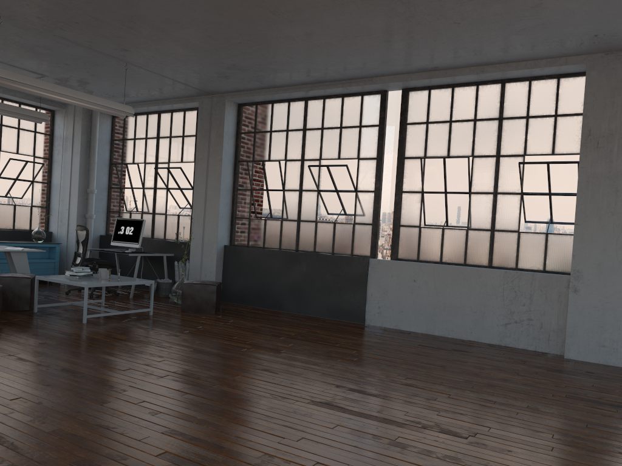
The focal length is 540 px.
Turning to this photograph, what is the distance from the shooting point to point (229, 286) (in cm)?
847

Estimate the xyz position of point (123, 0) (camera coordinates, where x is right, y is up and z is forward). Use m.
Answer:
(-1.78, 2.35, 5.10)

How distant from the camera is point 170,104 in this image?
896cm

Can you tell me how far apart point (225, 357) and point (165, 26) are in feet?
11.6

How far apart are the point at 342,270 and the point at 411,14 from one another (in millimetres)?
3502

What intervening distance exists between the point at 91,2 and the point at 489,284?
5.23m

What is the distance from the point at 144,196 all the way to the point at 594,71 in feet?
24.0

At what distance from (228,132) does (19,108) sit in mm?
2944

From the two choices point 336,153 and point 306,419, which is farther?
point 336,153

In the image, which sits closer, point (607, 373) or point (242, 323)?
point (607, 373)

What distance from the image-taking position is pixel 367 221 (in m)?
7.41

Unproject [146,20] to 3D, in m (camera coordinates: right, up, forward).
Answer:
(-1.70, 2.35, 5.58)

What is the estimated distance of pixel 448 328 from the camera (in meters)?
6.66

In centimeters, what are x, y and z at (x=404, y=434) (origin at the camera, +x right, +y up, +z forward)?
(56, -112, 323)

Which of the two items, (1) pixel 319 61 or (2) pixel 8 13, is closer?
(2) pixel 8 13

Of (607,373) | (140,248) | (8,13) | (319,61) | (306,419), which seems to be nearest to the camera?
(306,419)

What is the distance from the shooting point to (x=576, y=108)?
6.08 m

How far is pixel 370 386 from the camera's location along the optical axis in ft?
13.9

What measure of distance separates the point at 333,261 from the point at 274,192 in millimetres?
1537

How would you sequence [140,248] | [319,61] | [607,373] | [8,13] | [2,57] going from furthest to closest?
[140,248], [2,57], [319,61], [8,13], [607,373]

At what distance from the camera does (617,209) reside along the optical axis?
5574 mm

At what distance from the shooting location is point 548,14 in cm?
482

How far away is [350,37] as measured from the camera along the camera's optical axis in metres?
5.67
